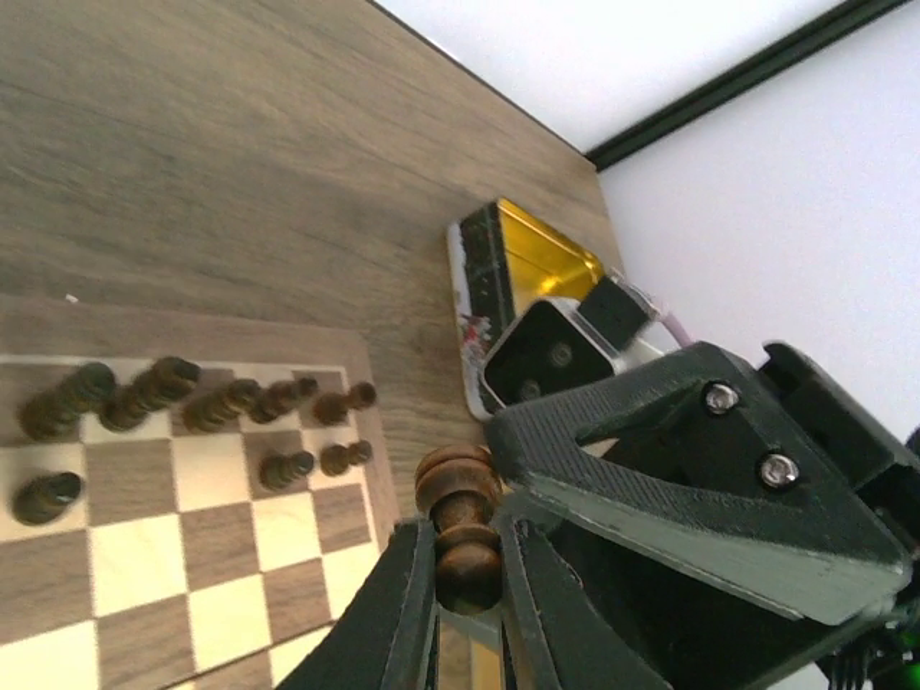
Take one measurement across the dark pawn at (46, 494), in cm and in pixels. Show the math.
Actual span ≈ 1.3 cm
Edges: (38, 477), (57, 516)
Span in the image = √((57 − 38)² + (516 − 477)²) = 43 px
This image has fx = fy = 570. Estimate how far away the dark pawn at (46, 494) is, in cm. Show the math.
Depth = focal length × actual span ÷ span in the image = 570 × 1.3 ÷ 43 = 17.2 cm
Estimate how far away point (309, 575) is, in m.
0.250
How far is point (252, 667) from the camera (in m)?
0.219
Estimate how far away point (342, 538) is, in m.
0.269
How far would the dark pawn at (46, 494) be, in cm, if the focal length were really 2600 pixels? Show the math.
Depth = focal length × actual span ÷ span in the image = 2600 × 1.3 ÷ 43 = 78.6 cm
